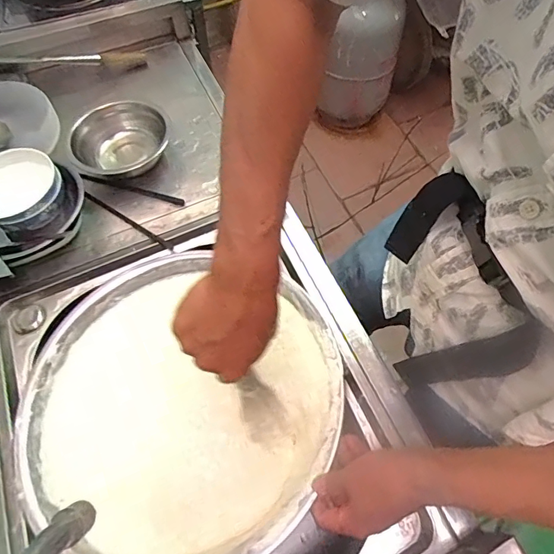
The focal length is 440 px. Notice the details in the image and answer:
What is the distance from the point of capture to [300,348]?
0.58m

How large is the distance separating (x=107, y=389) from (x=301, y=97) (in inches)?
17.25

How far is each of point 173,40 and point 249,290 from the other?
27.56 inches

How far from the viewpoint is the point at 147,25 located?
807 millimetres

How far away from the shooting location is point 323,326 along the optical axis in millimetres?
587

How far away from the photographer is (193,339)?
403 millimetres

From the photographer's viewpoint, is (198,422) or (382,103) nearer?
(198,422)

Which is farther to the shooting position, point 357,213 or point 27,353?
point 357,213

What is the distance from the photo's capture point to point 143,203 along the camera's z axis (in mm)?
682

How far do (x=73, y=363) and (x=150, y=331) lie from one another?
95 millimetres

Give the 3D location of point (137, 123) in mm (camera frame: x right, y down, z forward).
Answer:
(-236, -266, 755)

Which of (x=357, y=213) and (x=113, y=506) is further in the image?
(x=357, y=213)

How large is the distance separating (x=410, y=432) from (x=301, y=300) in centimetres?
20.3

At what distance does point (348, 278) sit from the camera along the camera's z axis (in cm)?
75.2

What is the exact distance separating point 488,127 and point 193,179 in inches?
19.30

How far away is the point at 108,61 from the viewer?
30.87 inches

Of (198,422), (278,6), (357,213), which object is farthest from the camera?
(357,213)

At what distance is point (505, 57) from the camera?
25.1 cm

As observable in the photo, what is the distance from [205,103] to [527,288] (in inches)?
25.86

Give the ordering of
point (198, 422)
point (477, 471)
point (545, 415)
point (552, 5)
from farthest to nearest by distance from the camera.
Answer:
point (198, 422)
point (477, 471)
point (545, 415)
point (552, 5)

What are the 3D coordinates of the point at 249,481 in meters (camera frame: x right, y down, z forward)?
(-0.028, 0.227, 0.553)

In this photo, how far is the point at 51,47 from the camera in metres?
0.77

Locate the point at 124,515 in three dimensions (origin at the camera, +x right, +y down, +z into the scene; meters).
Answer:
(-0.155, 0.243, 0.527)
